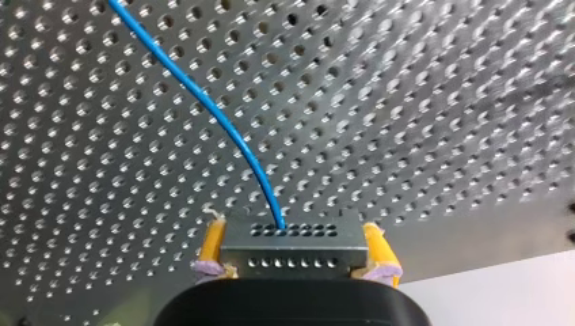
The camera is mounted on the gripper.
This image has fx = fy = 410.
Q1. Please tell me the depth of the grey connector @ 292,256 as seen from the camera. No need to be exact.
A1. I'd say 4 inches.

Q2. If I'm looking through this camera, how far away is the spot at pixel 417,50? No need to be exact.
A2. It's roughly 11 inches from the lens.

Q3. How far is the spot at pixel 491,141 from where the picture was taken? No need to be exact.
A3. About 12 inches from the camera.

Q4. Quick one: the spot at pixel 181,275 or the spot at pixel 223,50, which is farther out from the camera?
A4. The spot at pixel 181,275 sits farther back.

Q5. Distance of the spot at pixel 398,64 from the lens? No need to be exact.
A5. 11 inches or so.

